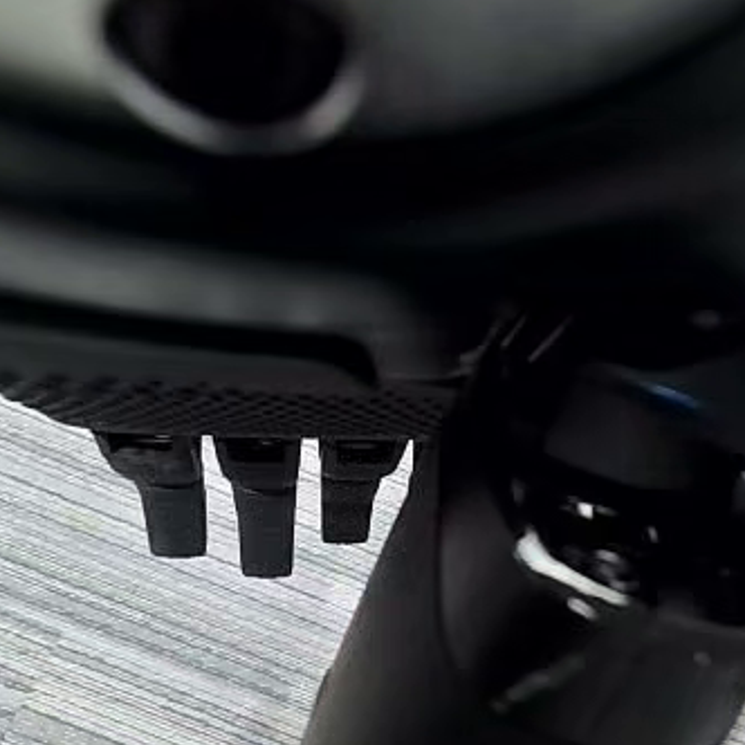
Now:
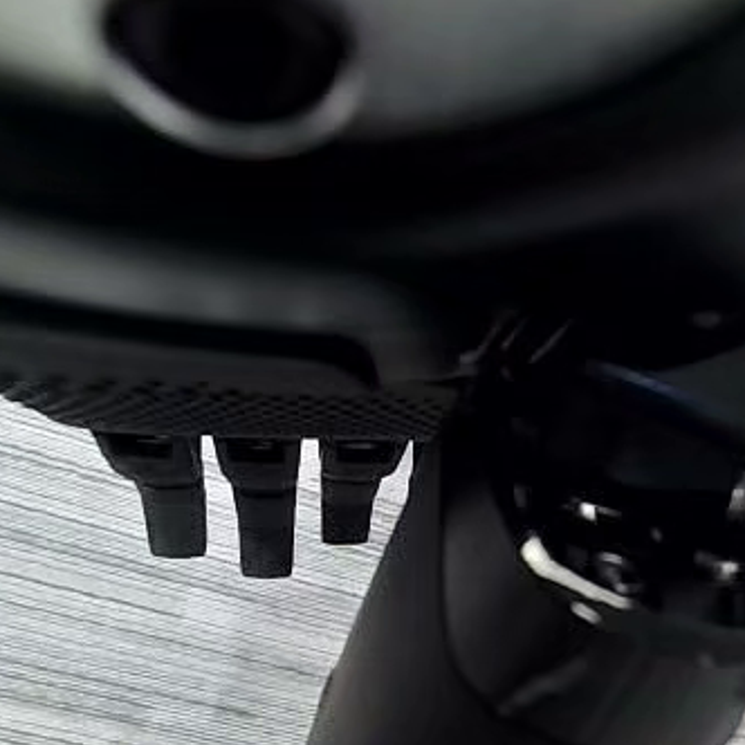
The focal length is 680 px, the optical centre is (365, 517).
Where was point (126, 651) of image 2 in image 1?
[274, 628]
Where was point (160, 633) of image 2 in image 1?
[304, 615]
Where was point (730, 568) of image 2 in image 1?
on the gripper
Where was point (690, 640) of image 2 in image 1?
on the gripper
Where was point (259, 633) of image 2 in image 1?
hidden
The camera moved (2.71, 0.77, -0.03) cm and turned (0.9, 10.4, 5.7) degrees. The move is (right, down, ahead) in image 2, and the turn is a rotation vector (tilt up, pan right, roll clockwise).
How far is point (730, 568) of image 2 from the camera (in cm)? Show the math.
Same point in image 1: it moves with the camera, so can't triangulate
Estimated depth ~ 6.6 cm
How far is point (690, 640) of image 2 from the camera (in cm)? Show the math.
Same point in image 1: it moves with the camera, so can't triangulate
Estimated depth ~ 5.9 cm
